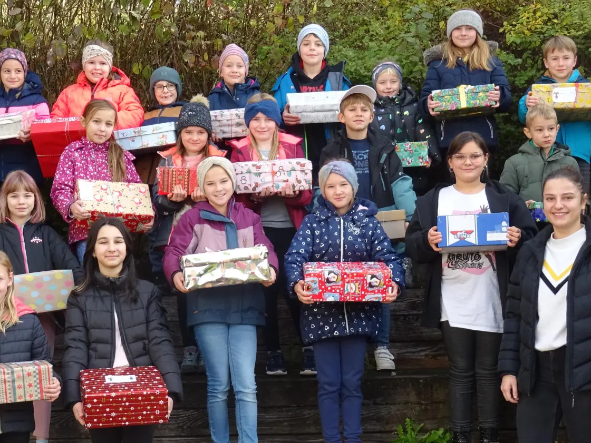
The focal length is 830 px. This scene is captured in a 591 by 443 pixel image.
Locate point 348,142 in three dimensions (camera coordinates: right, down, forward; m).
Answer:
(0.39, -0.58, 6.10)

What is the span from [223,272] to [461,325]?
149cm

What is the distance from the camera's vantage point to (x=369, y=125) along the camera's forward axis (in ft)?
21.5

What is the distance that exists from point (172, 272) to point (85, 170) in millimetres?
1200

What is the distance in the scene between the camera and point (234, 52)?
674cm

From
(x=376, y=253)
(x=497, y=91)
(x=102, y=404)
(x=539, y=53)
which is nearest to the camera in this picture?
(x=102, y=404)

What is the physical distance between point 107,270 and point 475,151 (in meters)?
2.38

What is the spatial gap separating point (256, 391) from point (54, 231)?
179 cm

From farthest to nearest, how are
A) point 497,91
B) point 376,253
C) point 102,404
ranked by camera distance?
1. point 497,91
2. point 376,253
3. point 102,404

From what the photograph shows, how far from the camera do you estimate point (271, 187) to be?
5.72 m

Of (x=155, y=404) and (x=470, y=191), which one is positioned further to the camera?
(x=470, y=191)

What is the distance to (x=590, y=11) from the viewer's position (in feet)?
24.8

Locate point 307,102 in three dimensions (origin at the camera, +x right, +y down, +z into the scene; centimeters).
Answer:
(9, -90, 632)

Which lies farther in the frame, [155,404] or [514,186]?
[514,186]

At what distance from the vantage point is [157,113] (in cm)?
656

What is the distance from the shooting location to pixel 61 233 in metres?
7.42

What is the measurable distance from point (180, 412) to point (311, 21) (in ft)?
14.7

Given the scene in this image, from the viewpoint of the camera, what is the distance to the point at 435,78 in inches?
270

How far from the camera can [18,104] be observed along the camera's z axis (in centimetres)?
665

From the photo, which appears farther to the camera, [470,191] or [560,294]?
[470,191]

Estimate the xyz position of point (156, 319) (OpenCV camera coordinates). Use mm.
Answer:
(-836, 592, 4991)

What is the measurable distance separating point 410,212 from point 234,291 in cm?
150

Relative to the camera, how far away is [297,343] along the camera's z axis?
6.62m
